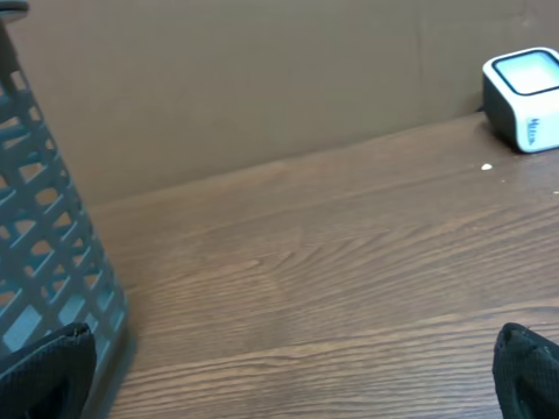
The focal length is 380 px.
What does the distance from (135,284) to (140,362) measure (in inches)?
4.77

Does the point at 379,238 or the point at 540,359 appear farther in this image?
the point at 379,238

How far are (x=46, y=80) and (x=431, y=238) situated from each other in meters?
0.603

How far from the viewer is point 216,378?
296mm

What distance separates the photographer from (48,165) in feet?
0.840

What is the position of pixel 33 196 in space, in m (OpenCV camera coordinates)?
(-0.153, -0.008, 0.238)

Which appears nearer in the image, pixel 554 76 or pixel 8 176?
pixel 8 176

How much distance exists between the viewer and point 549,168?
409mm

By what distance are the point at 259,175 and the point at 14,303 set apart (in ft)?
1.374

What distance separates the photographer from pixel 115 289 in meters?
0.315

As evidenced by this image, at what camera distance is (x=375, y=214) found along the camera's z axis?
1.392 feet

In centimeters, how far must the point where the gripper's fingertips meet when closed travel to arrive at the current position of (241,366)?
22.5

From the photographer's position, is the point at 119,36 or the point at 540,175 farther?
the point at 119,36

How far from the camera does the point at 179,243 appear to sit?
1.598 ft

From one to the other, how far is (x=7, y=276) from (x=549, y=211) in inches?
16.96

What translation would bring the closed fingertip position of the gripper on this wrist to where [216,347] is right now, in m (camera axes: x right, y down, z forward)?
(-0.056, 0.083, 0.228)

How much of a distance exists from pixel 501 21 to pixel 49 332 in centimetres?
63.3

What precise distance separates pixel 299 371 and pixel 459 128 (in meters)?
0.438

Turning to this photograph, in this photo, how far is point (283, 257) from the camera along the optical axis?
1.324 feet

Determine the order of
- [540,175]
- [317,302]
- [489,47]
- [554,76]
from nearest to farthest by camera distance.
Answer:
[317,302] < [540,175] < [554,76] < [489,47]

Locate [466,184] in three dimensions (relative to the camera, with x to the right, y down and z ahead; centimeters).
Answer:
(21.3, -2.8, 42.4)

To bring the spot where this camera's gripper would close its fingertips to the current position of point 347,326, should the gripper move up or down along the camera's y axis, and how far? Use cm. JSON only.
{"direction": "down", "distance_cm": 6.0}

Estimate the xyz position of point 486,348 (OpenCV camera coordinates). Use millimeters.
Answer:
(46, 31, 82)

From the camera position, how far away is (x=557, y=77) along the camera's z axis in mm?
435

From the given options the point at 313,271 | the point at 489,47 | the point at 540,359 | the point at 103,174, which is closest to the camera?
the point at 540,359

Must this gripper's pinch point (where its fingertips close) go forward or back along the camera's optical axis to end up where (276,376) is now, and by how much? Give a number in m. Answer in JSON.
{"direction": "forward", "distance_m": 0.187}

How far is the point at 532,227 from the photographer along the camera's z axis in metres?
0.338
